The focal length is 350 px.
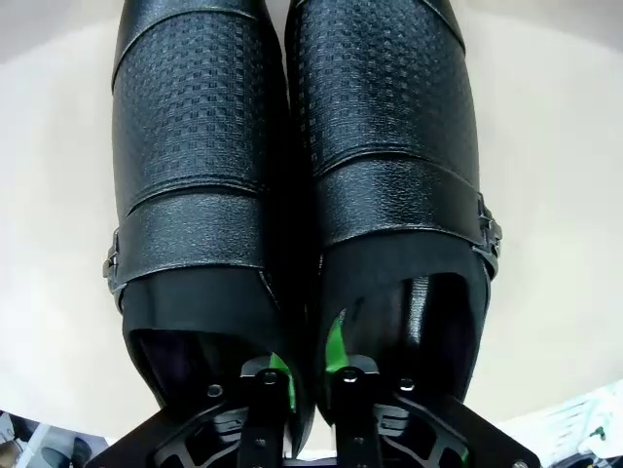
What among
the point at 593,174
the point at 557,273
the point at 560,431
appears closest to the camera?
the point at 593,174

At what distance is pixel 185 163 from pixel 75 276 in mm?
156

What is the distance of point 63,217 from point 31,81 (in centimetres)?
9.2

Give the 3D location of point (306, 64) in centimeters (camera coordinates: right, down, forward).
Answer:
(-0.2, -6.5, 12.0)

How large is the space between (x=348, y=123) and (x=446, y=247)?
5.1 cm

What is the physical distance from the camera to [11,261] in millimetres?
192

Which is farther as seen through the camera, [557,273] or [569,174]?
[557,273]

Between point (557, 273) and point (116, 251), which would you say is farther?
point (557, 273)

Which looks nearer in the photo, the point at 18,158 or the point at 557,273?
the point at 18,158

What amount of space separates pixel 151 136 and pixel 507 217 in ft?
0.638

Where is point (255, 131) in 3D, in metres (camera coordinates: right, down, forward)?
(-0.019, -0.036, 0.113)

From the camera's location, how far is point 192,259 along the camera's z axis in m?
0.096

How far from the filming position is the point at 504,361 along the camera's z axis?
229 millimetres

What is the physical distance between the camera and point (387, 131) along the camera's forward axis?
0.355ft

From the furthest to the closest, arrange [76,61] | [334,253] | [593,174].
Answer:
[593,174] > [76,61] > [334,253]

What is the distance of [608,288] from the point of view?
0.214 m

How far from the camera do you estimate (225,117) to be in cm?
11.0

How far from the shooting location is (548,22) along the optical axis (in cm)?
15.1

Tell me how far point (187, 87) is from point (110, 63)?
0.300 feet

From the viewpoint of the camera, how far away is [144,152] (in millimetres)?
112

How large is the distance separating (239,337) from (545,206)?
20.0 cm

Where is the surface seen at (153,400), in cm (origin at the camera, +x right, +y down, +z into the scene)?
(-12.0, 12.2, 23.1)

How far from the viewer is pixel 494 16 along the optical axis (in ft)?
0.499
